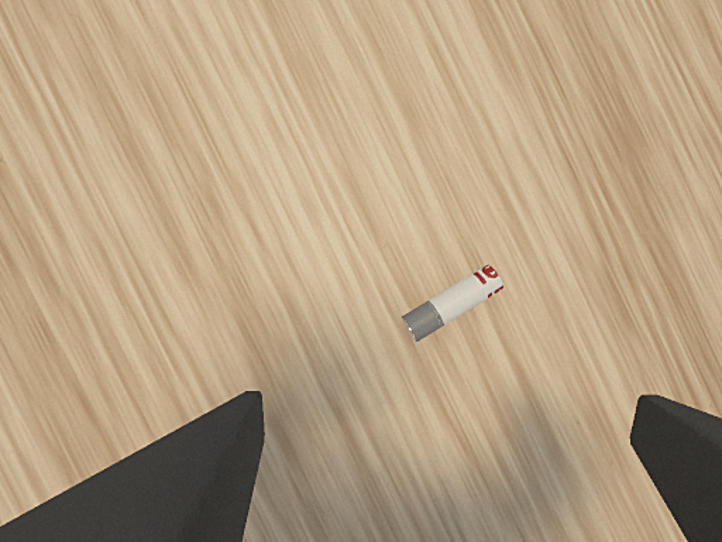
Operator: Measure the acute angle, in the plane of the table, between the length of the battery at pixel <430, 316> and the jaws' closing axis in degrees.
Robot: 31
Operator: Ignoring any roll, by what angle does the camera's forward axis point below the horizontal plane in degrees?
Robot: 85
